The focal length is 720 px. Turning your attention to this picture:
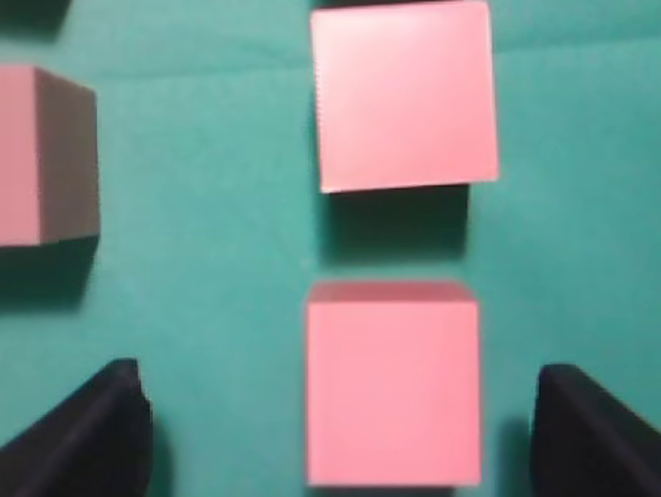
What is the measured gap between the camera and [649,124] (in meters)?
0.146

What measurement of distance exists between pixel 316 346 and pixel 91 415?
3.9cm

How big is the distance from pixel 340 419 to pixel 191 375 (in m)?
0.042

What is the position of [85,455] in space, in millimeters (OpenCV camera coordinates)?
(-30, 26, 93)

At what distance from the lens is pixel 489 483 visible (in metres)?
0.152

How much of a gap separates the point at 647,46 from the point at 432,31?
0.055 m

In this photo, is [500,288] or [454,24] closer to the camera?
[454,24]

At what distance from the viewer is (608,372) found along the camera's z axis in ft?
0.489

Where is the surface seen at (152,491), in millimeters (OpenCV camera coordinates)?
(-37, 50, 154)

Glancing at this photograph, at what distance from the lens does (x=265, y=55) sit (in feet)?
0.484

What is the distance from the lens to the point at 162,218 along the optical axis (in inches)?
5.92

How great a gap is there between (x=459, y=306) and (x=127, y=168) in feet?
0.246

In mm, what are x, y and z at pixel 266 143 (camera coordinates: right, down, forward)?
(-13, -22, 149)

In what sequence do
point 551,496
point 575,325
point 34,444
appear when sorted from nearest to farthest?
point 34,444 → point 551,496 → point 575,325

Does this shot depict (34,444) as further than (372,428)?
No

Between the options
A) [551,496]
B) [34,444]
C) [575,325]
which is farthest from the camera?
[575,325]

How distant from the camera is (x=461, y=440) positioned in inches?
4.84

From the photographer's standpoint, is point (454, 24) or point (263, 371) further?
point (263, 371)

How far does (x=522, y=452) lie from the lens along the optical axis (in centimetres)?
15.1

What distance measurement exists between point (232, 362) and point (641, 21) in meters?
0.109

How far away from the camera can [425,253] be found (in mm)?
149

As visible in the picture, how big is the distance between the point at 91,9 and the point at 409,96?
0.239 ft

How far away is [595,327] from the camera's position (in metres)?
0.149
